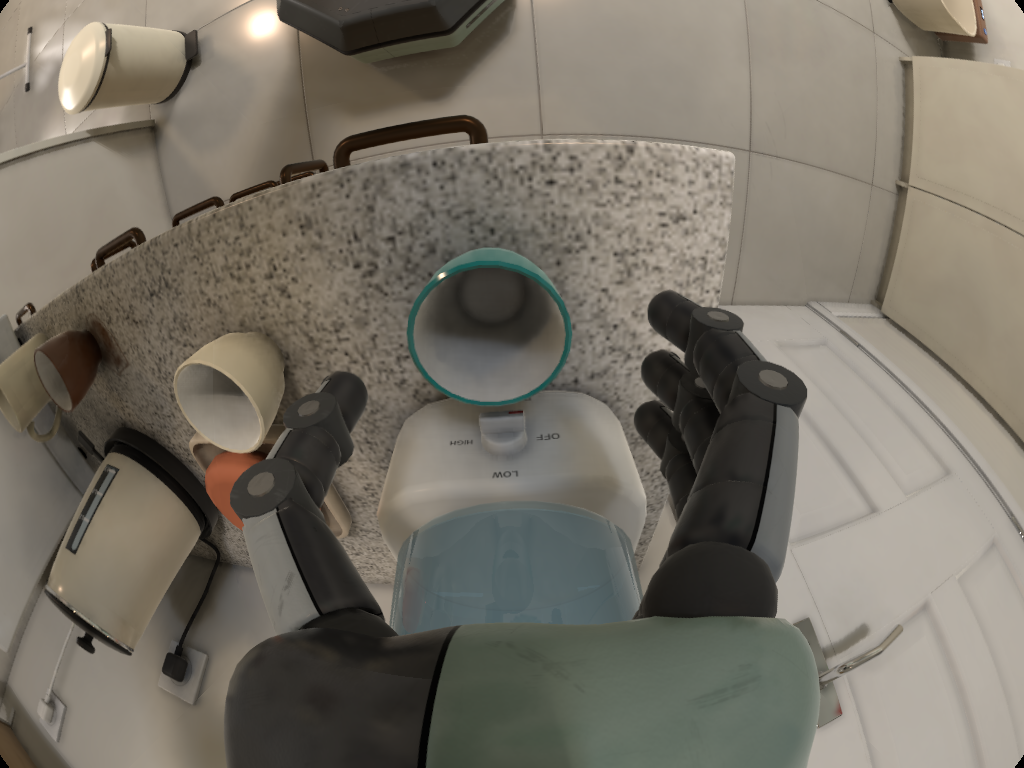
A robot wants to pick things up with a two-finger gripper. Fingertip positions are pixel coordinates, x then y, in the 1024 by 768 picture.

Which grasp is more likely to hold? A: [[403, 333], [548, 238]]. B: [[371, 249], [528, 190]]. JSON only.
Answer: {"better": "A", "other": "slips"}

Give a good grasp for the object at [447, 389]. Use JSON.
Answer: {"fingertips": [[413, 289], [569, 297]]}

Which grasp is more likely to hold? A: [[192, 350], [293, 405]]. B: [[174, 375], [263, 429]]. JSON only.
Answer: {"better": "A", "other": "slips"}

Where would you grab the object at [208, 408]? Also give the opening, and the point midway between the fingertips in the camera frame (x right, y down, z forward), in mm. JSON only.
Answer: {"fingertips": [[194, 335], [286, 426]], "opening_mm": 90, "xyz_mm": [-180, -1, 207]}

